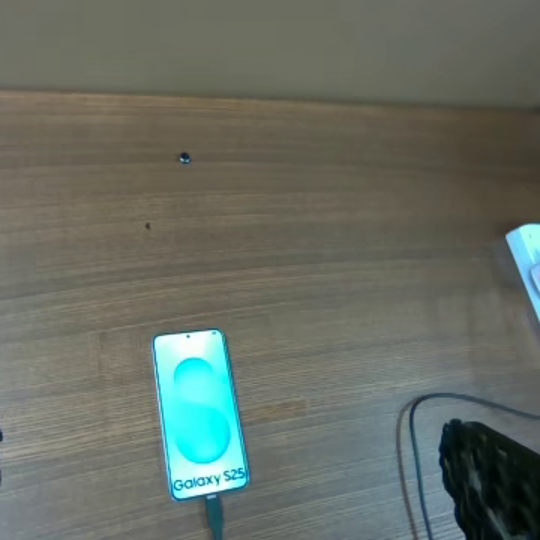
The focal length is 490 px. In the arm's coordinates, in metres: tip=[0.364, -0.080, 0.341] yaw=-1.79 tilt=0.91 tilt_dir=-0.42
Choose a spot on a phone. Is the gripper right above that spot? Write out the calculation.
Phone: at (206, 458)
Going straight down, the gripper lands at: (120, 480)
Gap right in the image ≈ 0.071 m
Gap up in the image ≈ 0.020 m
Image right, in the arm's axes = (cos(yaw), sin(yaw)) = (cos(-1.79), sin(-1.79)) = (-0.217, -0.976)
Image up, in the arm's axes = (-sin(yaw), cos(yaw)) = (0.976, -0.217)
Move = gap right · image right + gap up · image up = 0.071 · (-0.217, -0.976) + 0.020 · (0.976, -0.217) = (0.004, -0.074) m
New position = tip + move = (0.364, -0.080) + (0.004, -0.074) = (0.368, -0.154) m
Length of the move = √(0.004² + (-0.074)²) = 0.074 m
Lined up (within 0.02 m)? 0.074 ≥ 0.02, so no
